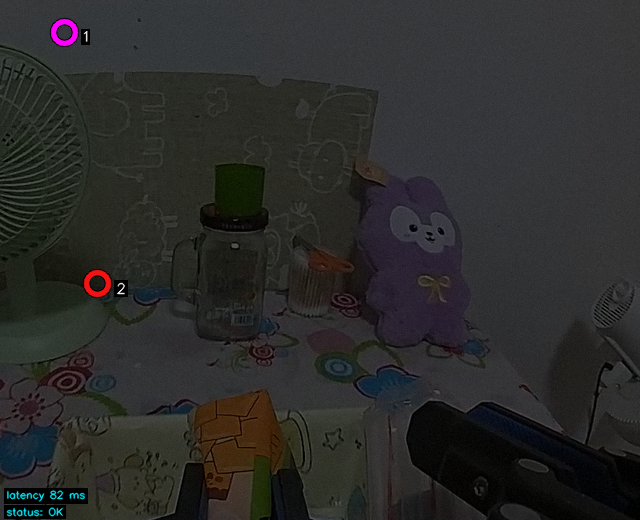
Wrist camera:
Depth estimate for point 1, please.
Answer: around 50.3 centimetres
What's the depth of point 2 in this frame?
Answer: around 62.5 centimetres
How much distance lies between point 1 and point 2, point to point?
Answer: around 34.0 centimetres
